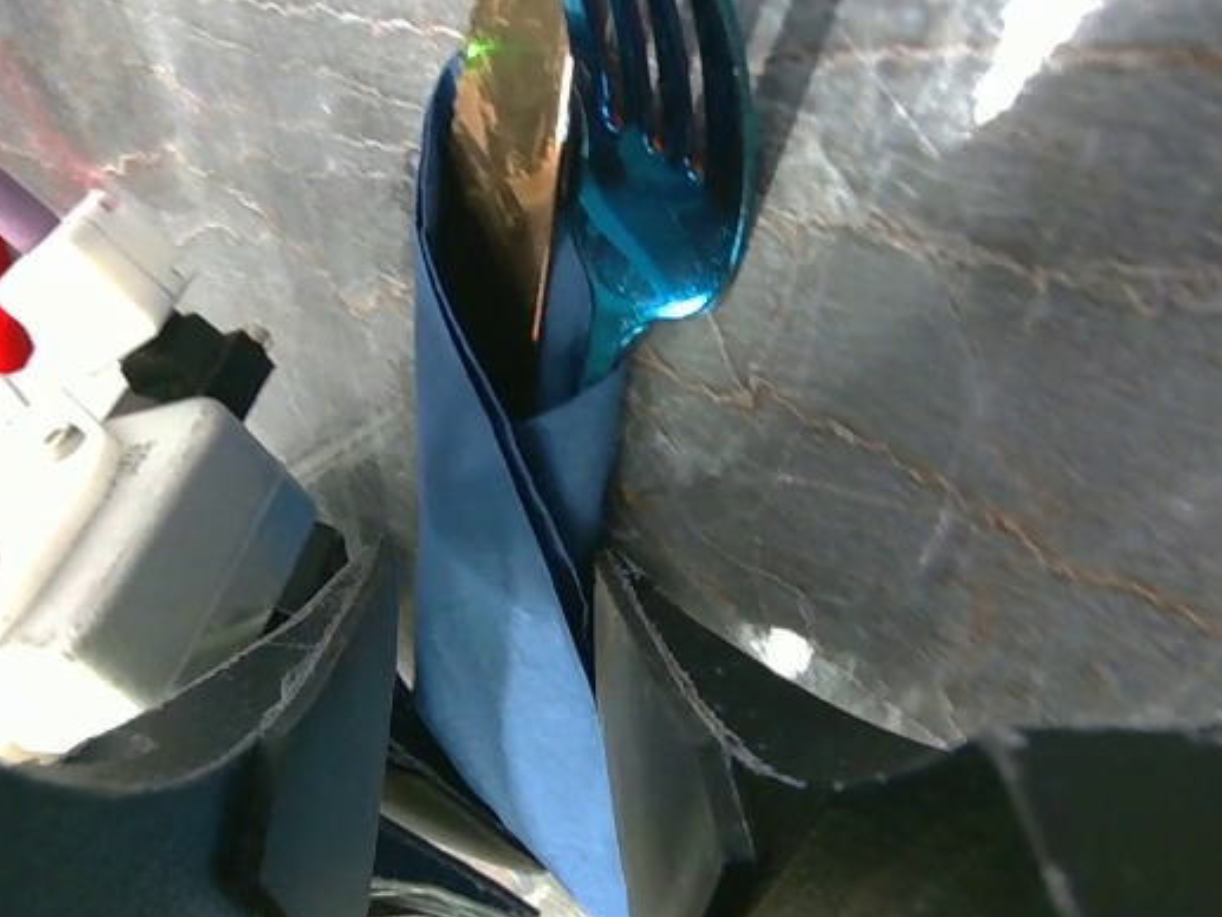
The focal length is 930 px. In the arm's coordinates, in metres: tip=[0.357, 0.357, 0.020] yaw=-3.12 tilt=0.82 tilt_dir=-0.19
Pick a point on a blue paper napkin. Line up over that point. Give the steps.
Blue paper napkin: pixel (509, 492)
Spot straight below the gripper: (501, 562)
Error right in the picture ≈ 0.002 m
Error up in the picture ≈ 0.018 m
Picture right, in the arm's axes = (cos(yaw), sin(yaw)) = (cos(-3.12), sin(-3.12)) = (-1.000, -0.022)
Picture up, in the arm's axes = (-sin(yaw), cos(yaw)) = (0.022, -1.000)
Move = error right × picture right + error up × picture up = 0.002 × (-1.000, -0.022) + 0.018 × (0.022, -1.000) = (-0.002, -0.018) m
New position = tip + move = (0.357, 0.357) + (-0.002, -0.018) = (0.355, 0.339) m
Distance to move = √((-0.002)² + (-0.018)²) = 0.018 m
Lined up before moving (within 0.02 m)? 0.018 < 0.02, so yes
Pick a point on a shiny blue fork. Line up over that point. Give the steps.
Shiny blue fork: pixel (658, 216)
Spot straight below the gripper: (501, 562)
Error right in the picture ≈ 0.018 m
Error up in the picture ≈ 0.066 m
Picture right, in the arm's axes = (cos(yaw), sin(yaw)) = (cos(-3.12), sin(-3.12)) = (-1.000, -0.022)
Picture up, in the arm's axes = (-sin(yaw), cos(yaw)) = (0.022, -1.000)
Move = error right × picture right + error up × picture up = 0.018 × (-1.000, -0.022) + 0.066 × (0.022, -1.000) = (-0.017, -0.066) m
New position = tip + move = (0.357, 0.357) + (-0.017, -0.066) = (0.340, 0.291) m
Distance to move = √((-0.017)² + (-0.066)²) = 0.068 m
Lined up before moving (within 0.02 m)? 0.068 ≥ 0.02, so no
